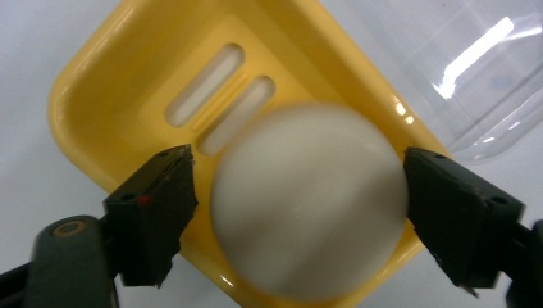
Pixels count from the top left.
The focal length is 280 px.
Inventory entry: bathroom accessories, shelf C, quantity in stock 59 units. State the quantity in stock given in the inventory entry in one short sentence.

The quantity in stock is 59 units.

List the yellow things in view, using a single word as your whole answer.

Tray

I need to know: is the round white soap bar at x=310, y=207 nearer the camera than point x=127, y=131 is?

Yes.

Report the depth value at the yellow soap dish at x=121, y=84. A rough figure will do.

100 mm.

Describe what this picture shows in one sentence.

A black gripper is positioned around a smooth, rounded white object in a yellow slotted tray, with a clear plastic container nearby on a pale surface.

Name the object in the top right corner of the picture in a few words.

A clear plastic container

